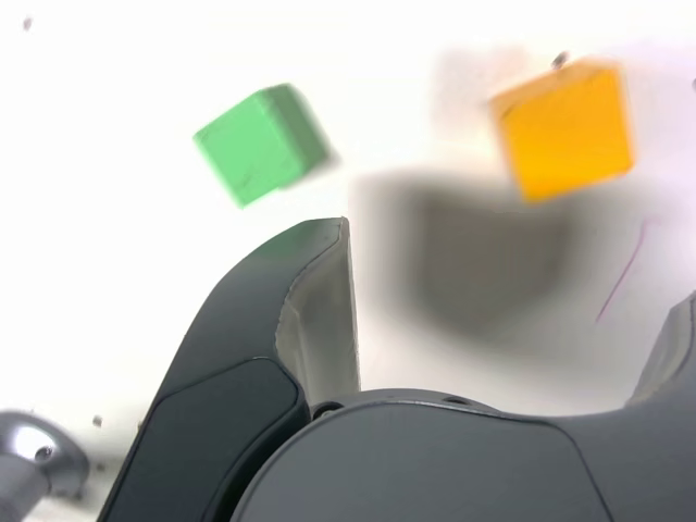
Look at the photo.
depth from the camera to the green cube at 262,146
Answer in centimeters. I'd estimate 18.5 cm.
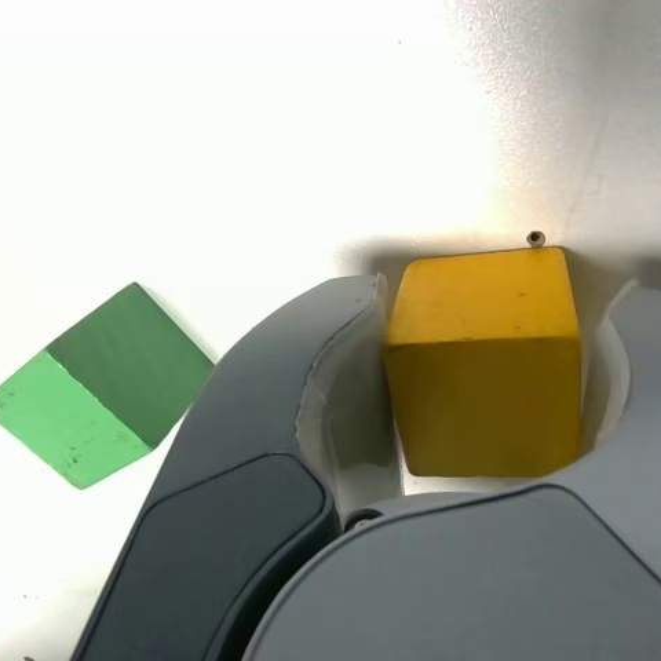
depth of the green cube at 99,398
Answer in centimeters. I'd estimate 14.5 cm.
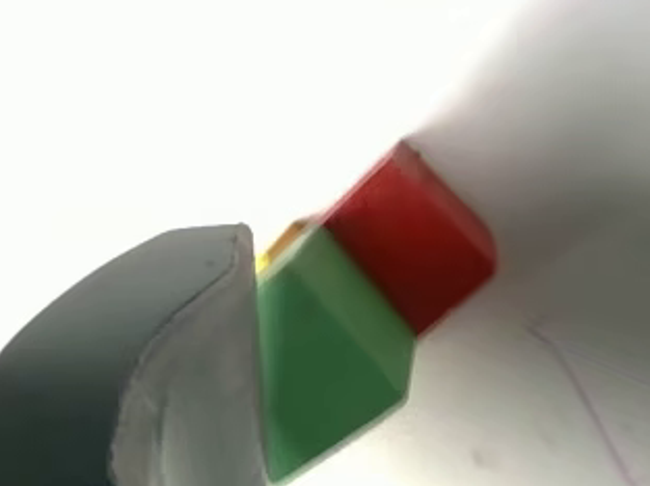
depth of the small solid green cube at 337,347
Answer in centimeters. I'd estimate 19.7 cm.
